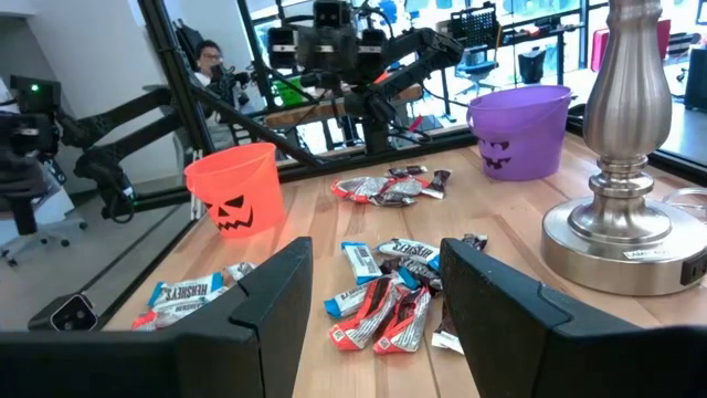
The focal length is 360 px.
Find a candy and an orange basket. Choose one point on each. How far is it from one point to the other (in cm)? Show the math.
Candy: at (403, 333), depth ≈ 29.3 cm
Orange basket: at (232, 178), depth ≈ 51.8 cm
Offset across the image ≈ 25.6 cm
Depth offset = 51.8 − 29.3 = 22.5 cm
Total distance = √(offset across the image² + depth offset²) = √(25.6² + 22.5²) = 34.1 cm
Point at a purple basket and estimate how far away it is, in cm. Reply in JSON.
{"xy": [516, 117], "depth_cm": 49.1}
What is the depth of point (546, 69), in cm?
382.5
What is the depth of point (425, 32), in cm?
75.7
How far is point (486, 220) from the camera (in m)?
0.451
